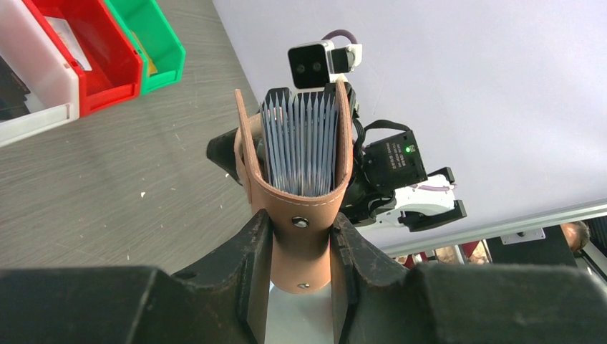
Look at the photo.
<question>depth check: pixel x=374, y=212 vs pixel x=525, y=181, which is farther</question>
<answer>pixel x=525, y=181</answer>
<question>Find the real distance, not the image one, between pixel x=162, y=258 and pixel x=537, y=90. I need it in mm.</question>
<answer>908</answer>
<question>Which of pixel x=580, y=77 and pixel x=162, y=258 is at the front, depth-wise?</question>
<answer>pixel x=162, y=258</answer>
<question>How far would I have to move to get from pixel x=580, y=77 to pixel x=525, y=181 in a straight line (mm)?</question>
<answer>272</answer>
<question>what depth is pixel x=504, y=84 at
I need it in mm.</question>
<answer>765</answer>
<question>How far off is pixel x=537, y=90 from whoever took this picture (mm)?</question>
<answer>749</answer>
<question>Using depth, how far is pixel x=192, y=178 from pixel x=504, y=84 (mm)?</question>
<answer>776</answer>
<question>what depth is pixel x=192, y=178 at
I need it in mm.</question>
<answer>628</answer>
